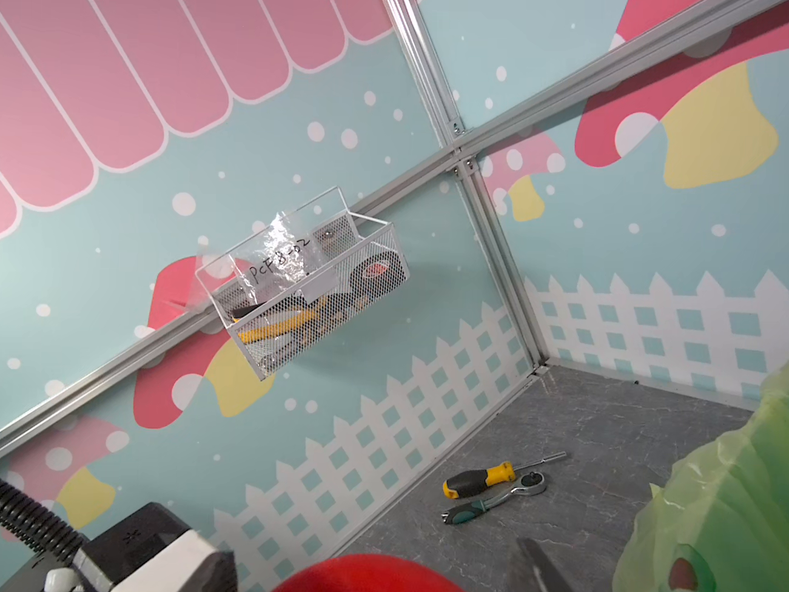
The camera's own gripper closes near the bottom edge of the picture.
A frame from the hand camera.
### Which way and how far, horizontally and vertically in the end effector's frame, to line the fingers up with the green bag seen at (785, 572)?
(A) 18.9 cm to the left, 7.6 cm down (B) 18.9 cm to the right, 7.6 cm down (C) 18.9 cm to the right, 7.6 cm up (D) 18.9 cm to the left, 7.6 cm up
(B)

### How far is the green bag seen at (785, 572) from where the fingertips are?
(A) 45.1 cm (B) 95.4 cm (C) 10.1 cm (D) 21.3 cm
(D)

